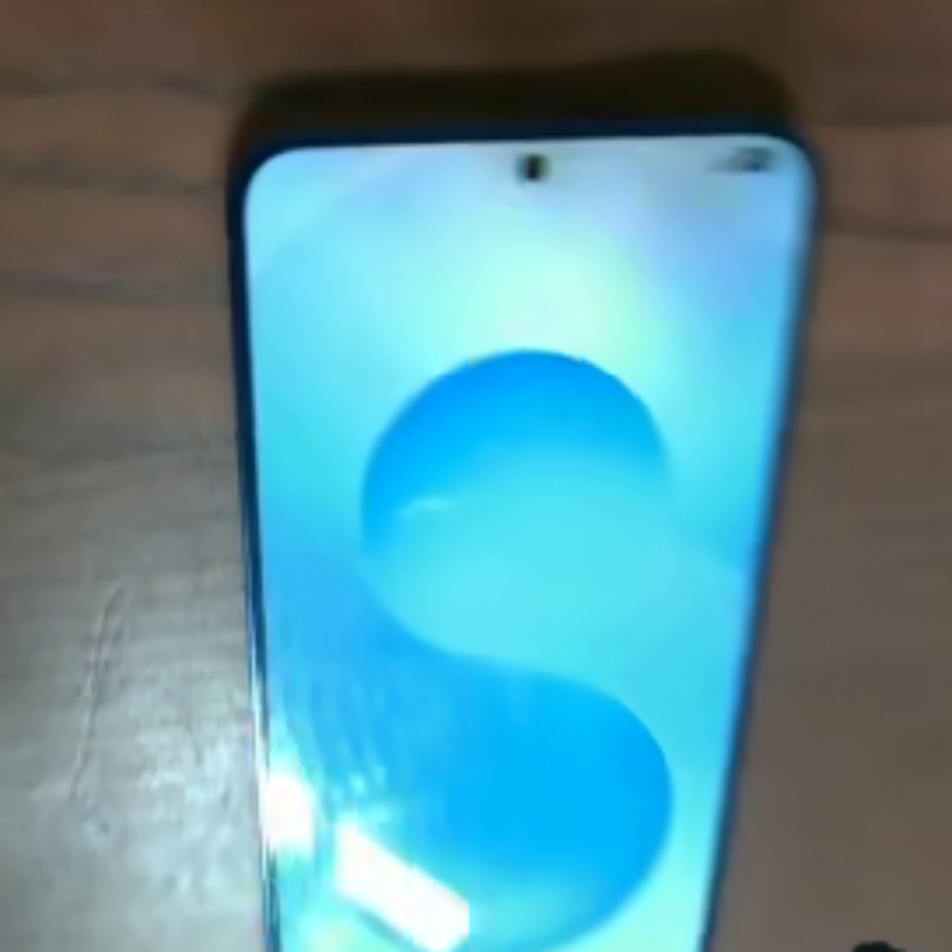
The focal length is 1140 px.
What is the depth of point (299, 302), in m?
0.14
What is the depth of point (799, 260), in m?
0.15
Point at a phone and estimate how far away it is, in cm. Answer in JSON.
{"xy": [523, 295], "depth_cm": 14.5}
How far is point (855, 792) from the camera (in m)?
0.19
